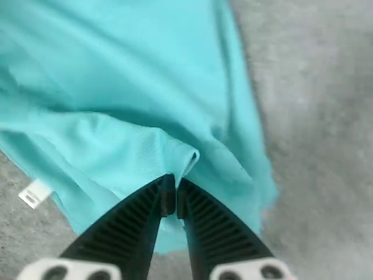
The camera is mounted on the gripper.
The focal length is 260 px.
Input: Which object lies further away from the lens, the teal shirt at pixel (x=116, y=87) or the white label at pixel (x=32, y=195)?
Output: the white label
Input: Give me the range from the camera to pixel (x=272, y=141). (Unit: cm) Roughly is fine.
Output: 18 centimetres
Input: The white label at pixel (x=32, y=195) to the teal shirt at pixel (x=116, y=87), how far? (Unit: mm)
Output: 111 millimetres
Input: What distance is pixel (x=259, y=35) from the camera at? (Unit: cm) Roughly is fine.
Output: 15 centimetres
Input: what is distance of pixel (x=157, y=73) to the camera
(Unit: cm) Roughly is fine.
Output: 15 centimetres
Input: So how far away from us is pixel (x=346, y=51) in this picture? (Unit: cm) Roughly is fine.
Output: 15 centimetres
